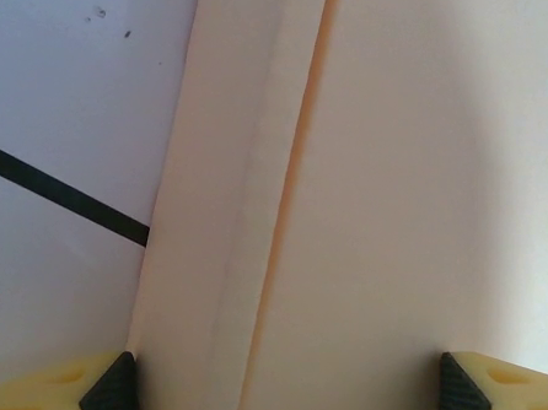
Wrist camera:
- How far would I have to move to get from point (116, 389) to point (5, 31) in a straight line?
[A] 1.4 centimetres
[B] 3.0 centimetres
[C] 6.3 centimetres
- [C] 6.3 centimetres
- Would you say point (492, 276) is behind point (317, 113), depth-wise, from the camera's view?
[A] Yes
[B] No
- [A] Yes
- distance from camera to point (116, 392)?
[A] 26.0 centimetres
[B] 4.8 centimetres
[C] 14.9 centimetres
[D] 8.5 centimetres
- [D] 8.5 centimetres
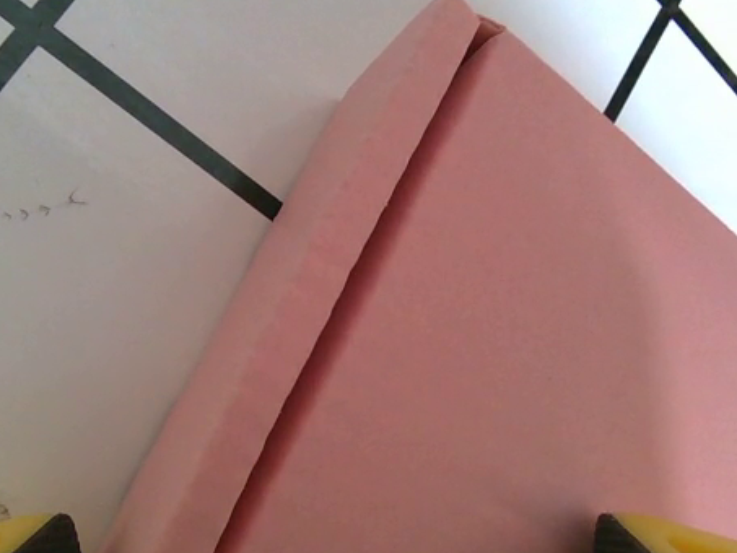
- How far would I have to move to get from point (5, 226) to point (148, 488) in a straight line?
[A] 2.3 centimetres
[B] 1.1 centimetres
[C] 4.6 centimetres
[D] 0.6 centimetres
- [C] 4.6 centimetres
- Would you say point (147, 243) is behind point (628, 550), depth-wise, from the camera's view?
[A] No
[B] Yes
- [B] Yes
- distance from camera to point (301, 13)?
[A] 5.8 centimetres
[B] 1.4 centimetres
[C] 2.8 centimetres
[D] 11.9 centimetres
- [D] 11.9 centimetres
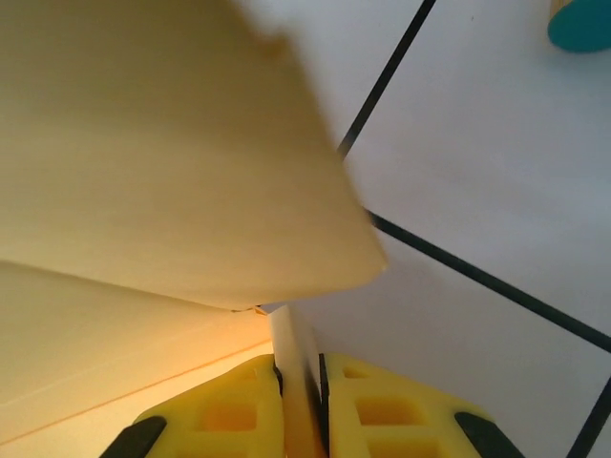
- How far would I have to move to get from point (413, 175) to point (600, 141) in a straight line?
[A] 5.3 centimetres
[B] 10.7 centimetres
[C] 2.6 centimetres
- [A] 5.3 centimetres
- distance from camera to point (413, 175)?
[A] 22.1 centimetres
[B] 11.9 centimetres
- [B] 11.9 centimetres
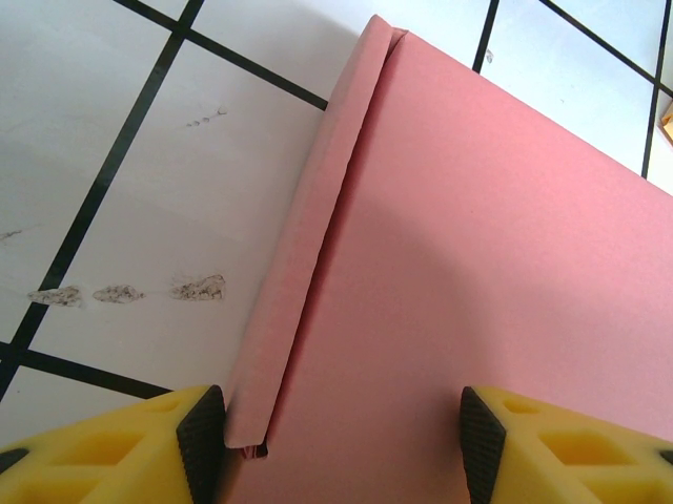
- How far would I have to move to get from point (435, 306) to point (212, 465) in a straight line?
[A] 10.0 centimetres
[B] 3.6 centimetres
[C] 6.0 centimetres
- [C] 6.0 centimetres
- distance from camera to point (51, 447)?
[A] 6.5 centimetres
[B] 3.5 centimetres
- [A] 6.5 centimetres
